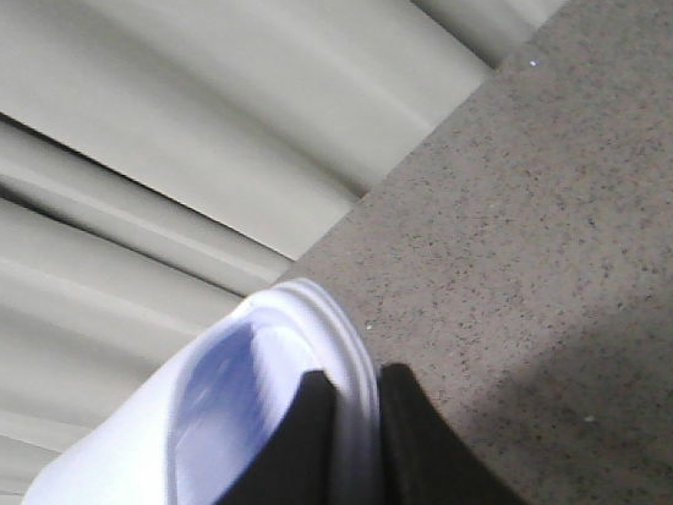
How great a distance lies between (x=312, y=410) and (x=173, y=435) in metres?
0.08

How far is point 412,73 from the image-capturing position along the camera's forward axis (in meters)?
0.48

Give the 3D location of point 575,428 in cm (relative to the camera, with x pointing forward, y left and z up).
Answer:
(29.9, -12.0, -8.8)

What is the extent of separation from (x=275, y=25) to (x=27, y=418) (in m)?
0.57

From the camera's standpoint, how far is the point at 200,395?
0.17m

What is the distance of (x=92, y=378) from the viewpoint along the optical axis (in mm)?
711

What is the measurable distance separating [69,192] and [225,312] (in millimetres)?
203

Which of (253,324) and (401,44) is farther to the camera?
(401,44)

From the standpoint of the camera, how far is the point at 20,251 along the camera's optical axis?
56.6 cm

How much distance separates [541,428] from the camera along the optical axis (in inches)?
12.36

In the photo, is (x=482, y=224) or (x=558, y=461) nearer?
(x=558, y=461)

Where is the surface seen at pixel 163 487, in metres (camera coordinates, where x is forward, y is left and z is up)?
(0.146, 0.041, -0.056)

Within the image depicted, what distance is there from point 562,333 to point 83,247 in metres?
0.45

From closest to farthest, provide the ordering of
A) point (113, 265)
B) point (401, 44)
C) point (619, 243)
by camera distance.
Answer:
point (619, 243), point (401, 44), point (113, 265)

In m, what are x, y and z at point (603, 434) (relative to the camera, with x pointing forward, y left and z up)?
(0.287, -0.129, -0.088)

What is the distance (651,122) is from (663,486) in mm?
203

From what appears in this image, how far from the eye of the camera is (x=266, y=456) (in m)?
0.08

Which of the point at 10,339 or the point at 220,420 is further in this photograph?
the point at 10,339

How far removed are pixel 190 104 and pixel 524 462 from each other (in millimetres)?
364

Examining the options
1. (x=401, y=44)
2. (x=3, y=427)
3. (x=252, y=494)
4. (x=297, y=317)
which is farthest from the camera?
(x=3, y=427)

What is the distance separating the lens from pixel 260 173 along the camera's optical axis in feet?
1.75

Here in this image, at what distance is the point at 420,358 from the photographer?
408mm

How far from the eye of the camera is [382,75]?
0.48 m
